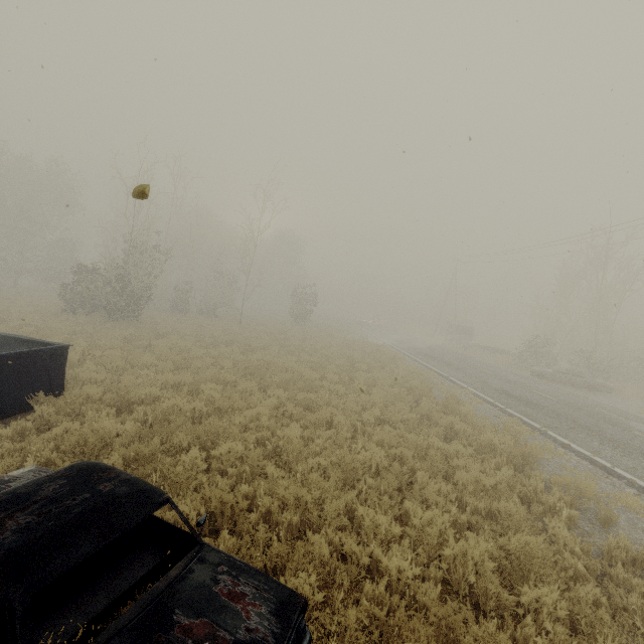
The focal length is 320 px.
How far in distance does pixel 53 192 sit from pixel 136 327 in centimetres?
2432

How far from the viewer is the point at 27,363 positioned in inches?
293

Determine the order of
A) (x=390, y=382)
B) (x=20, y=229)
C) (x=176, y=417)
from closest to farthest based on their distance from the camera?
(x=176, y=417)
(x=390, y=382)
(x=20, y=229)

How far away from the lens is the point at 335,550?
4551 mm

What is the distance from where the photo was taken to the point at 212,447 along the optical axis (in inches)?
259

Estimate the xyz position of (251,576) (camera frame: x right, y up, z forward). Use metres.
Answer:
(-0.68, -2.42, 3.07)

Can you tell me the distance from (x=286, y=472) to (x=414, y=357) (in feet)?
59.5

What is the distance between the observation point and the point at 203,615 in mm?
2596

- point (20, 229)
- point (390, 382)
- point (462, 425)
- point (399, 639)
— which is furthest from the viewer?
point (20, 229)

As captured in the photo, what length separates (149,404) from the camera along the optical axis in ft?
29.5

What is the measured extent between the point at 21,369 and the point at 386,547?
8496 millimetres

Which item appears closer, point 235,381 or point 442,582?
point 442,582

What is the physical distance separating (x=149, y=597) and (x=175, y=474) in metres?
2.59

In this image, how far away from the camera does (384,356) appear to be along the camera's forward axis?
793 inches

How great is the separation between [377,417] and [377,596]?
643 centimetres

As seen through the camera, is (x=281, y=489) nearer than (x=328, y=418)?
Yes

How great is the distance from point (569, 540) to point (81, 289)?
24.8 meters

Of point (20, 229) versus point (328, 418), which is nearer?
point (328, 418)

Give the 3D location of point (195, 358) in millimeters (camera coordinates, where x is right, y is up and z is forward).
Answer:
(-5212, -1516, 13289)

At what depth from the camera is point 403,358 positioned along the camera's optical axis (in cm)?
2194

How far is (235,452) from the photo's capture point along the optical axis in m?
6.18

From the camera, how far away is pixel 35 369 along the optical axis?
7.64 metres
